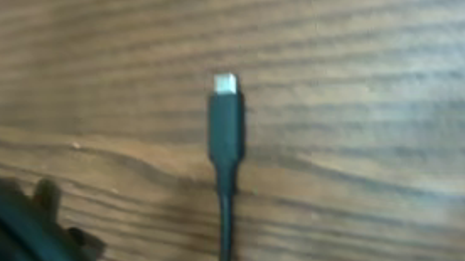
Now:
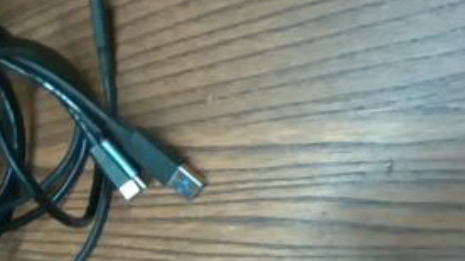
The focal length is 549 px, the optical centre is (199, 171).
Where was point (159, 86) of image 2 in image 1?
[361, 90]
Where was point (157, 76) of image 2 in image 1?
[360, 75]
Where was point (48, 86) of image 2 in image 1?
moved
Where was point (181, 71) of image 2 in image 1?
[401, 74]
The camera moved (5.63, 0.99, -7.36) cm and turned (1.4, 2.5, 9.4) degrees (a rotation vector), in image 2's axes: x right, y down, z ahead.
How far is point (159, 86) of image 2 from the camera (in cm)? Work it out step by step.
Match in image 1: (361, 90)
Lens distortion: small
Without the rotation = (361, 90) rotated by (-1.4, -2.5, -9.4) degrees = (321, 81)
Parallax in x = 321 - 159 = 162 px
Pixels from centre = 321 - 199 = 122 px
Depth = (focal length · move right - pixels from centre · move ahead) / parallax = (549 · 5.63 - 122 · (-7.36)) / 162 = (3090.87 - (-897.92)) / 162 = 3988.79 / 162 = 24.6 cm
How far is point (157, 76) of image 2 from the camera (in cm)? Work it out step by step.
Match in image 1: (360, 75)
Lens distortion: small
Without the rotation = (360, 75) rotated by (-1.4, -2.5, -9.4) degrees = (317, 67)
Parallax in x = 317 - 157 = 160 px
Pixels from centre = 317 - 199 = 118 px
Depth = (focal length · move right - pixels from centre · move ahead) / parallax = (549 · 5.63 - 118 · (-7.36)) / 160 = (3090.87 - (-868.48)) / 160 = 3959.35 / 160 = 24.7 cm
